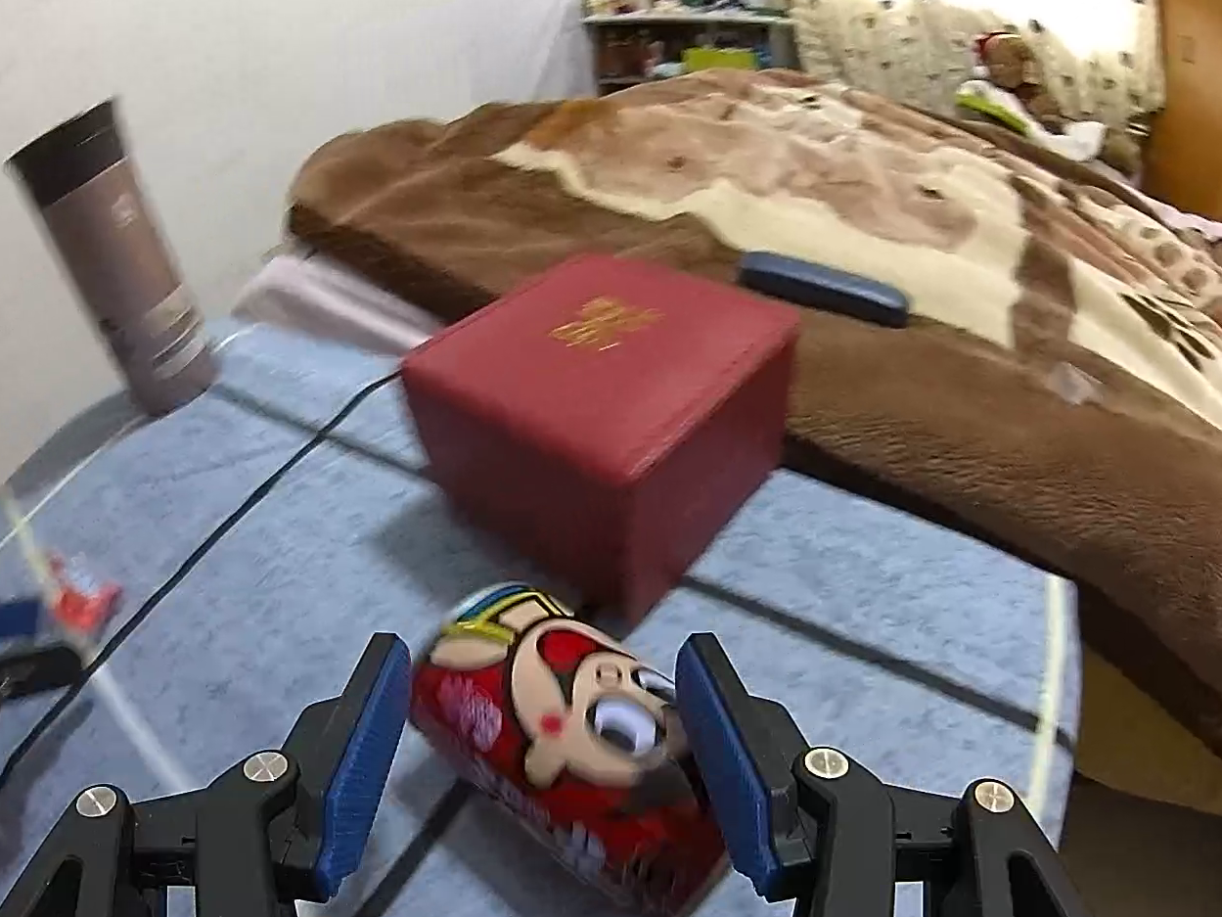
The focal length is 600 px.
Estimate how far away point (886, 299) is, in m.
0.398
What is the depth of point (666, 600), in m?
0.195
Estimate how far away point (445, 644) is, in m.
0.129
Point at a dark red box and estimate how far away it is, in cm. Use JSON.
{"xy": [602, 414], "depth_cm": 16.7}
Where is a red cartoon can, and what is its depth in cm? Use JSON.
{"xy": [542, 710], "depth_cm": 11.4}
